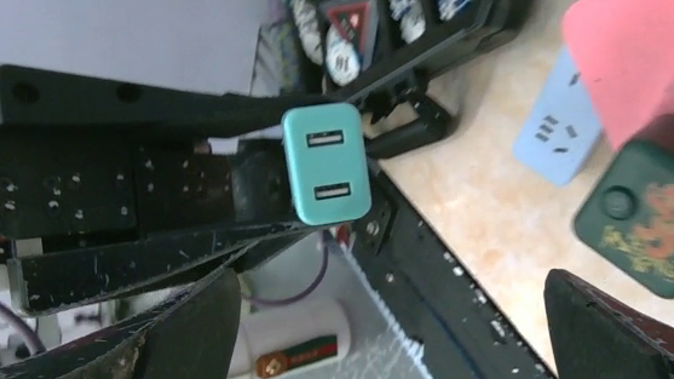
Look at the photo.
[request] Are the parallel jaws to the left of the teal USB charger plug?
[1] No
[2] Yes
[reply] 1
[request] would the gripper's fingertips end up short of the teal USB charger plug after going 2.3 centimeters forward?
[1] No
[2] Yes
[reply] 2
